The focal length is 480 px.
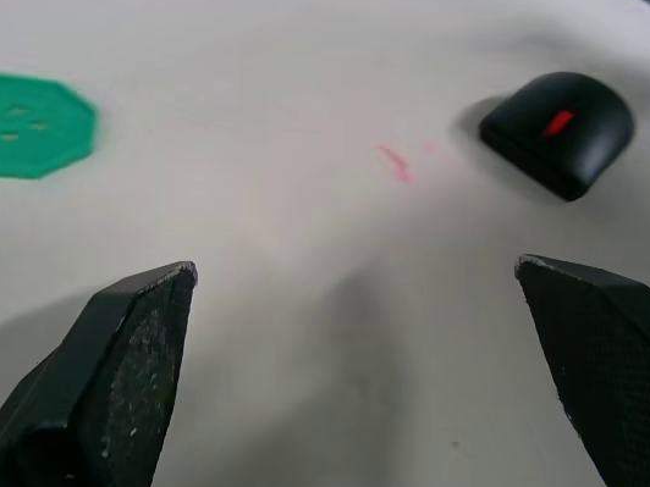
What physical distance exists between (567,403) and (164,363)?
2.76 inches

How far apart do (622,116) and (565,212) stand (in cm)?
6.6

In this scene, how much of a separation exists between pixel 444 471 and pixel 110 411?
3.23 inches

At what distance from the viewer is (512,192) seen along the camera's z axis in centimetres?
21.5

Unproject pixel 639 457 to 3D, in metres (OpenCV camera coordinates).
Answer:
(0.044, 0.030, 0.068)

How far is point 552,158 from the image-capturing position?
215 millimetres

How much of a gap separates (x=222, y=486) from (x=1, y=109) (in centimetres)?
13.4

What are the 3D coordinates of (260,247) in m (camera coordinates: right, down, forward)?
(-0.019, 0.001, 0.146)

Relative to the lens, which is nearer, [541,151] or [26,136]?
[26,136]

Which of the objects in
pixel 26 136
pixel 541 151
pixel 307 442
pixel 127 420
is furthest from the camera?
pixel 541 151

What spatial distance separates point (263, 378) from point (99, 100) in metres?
0.12

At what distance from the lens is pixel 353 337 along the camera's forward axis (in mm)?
134

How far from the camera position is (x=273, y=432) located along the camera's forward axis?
0.11 meters

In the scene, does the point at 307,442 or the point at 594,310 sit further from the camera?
the point at 307,442

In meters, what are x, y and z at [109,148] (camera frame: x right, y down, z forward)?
(-0.072, -0.032, 0.158)

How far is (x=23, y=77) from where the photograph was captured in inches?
6.58

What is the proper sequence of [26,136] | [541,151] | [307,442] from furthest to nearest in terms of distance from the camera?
[541,151]
[26,136]
[307,442]

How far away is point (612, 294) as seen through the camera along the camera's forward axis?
7.4 centimetres

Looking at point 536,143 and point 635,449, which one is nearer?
point 635,449

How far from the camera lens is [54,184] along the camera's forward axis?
141mm

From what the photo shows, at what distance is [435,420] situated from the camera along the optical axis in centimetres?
12.3

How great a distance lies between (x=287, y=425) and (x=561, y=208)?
0.17m

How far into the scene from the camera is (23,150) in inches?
5.57
